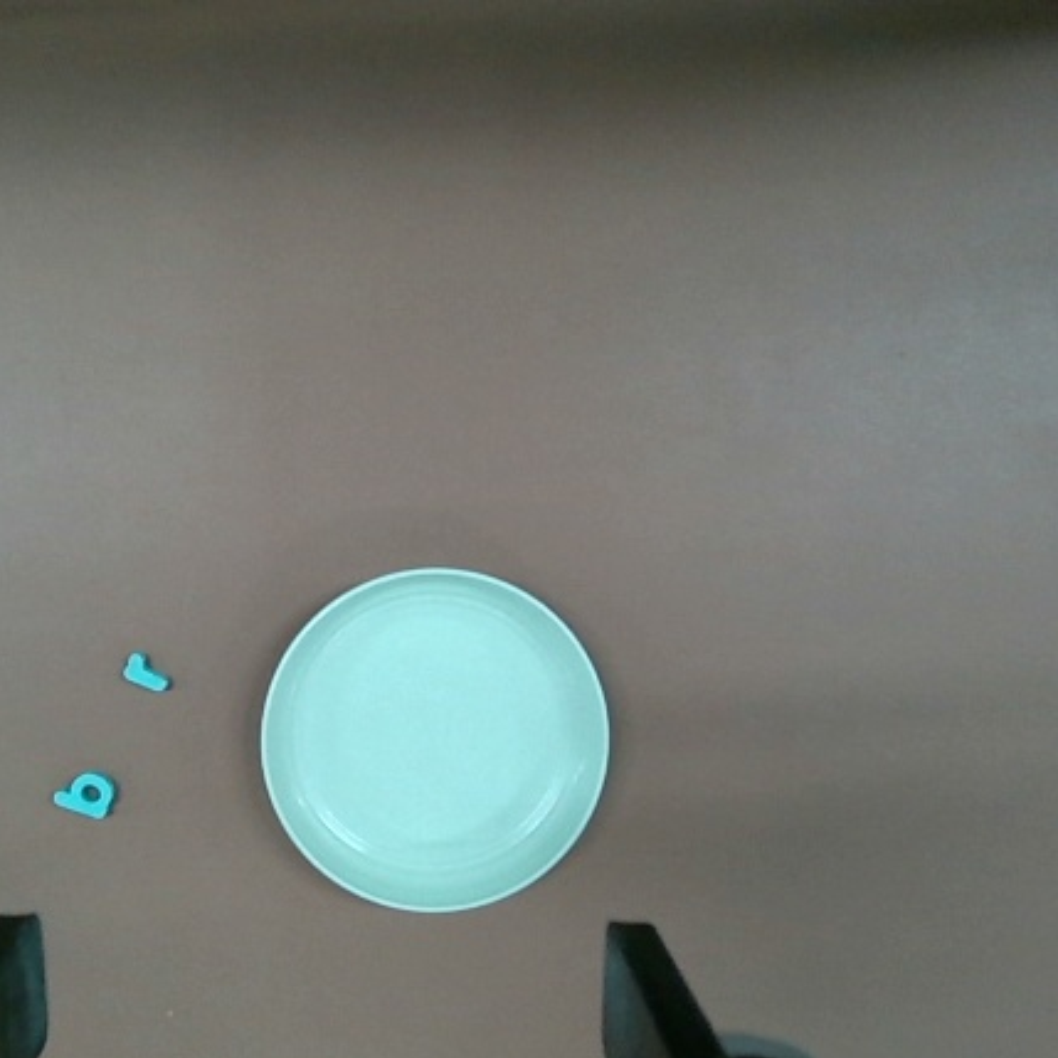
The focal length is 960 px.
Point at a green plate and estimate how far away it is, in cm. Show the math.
Position in the image: (435, 741)
Edge pixels: (260, 739), (610, 739)
Size in pixels = 610 - 260 = 350 px
True size ~ 20.0 cm
Depth = focal length * true size / size in pixels = 960 * 20.0 / 350 = 54.9 cm
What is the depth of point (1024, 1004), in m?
0.58
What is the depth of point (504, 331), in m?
0.55
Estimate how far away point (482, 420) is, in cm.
55.7
